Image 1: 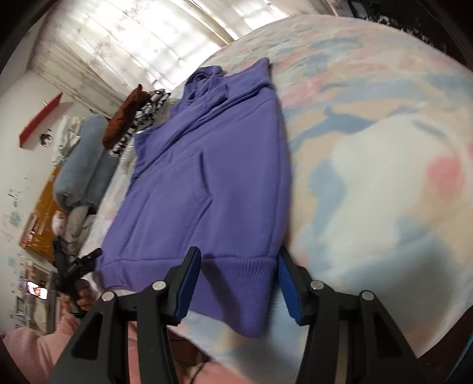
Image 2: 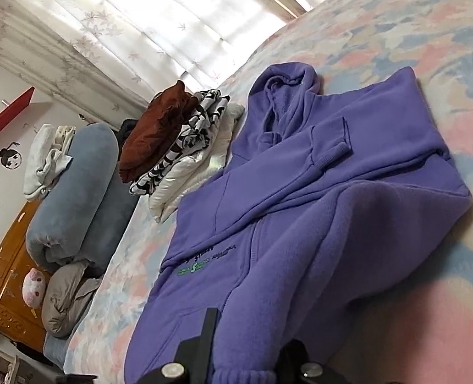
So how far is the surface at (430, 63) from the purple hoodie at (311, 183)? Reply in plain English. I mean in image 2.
approx 28.1 cm
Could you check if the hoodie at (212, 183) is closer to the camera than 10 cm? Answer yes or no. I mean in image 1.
no
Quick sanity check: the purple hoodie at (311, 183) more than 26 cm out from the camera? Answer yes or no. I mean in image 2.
yes
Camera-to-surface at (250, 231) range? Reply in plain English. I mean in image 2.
That's 38.1 cm.
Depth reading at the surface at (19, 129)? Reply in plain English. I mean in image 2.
About 148.8 cm.
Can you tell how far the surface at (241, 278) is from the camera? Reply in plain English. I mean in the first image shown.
Roughly 10.9 cm from the viewpoint.
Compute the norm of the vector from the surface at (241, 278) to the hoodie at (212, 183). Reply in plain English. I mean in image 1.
My estimate is 11.2 cm.
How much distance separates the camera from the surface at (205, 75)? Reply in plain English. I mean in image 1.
60.0 cm, roughly.
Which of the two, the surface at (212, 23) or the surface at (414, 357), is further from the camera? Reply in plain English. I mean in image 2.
The surface at (212, 23) is more distant.
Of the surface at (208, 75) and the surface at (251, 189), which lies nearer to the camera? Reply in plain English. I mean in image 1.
Closer: the surface at (251, 189)
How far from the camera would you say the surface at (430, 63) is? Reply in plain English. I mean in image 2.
About 32.1 cm.
